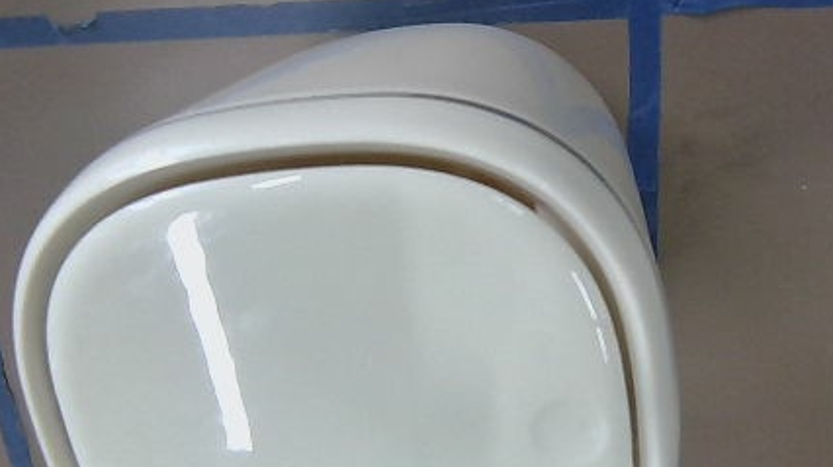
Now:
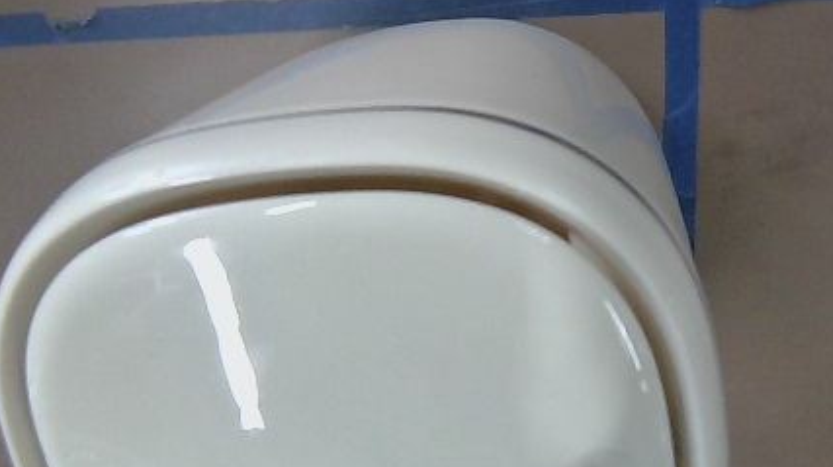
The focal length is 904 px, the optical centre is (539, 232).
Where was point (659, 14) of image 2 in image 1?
[624, 21]
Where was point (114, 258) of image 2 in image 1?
[132, 226]
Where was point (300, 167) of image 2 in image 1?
[299, 144]
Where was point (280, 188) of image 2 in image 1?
[281, 163]
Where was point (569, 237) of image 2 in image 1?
[536, 207]
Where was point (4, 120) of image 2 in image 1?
[7, 117]
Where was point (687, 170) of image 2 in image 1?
[650, 166]
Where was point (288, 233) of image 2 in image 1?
[288, 203]
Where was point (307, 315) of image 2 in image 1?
[304, 277]
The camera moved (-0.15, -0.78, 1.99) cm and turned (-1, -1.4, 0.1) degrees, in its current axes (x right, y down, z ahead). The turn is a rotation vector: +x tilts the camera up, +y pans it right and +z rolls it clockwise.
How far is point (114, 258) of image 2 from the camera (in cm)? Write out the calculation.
In image 1: (132, 226)
Lens distortion: small
Corrected for the turn = (132, 226) rotated by (1, 1.4, -0.1) degrees = (158, 211)
Disparity in y = 211 − 258 = -47 px
Pixels from centre = 211 − 232 = -21 px
Depth = (focal length × move down − pixels from centre × move ahead) ÷ disparity = (904 × (-0.78) − (-21) × 1.99) ÷ (-47) = (-705.12 − (-41.79)) ÷ (-47) = -663.33 ÷ (-47) = 14.1 cm
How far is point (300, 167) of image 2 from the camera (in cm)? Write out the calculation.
In image 1: (299, 144)
Lens distortion: small
Corrected for the turn = (299, 144) rotated by (1, 1.4, -0.1) degrees = (322, 129)
Disparity in y = 129 − 167 = -38 px
Pixels from centre = 129 − 232 = -103 px
Depth = (focal length × move down − pixels from centre × move ahead) ÷ disparity = (904 × (-0.78) − (-103) × 1.99) ÷ (-38) = (-705.12 − (-204.97)) ÷ (-38) = -500.15 ÷ (-38) = 13.2 cm
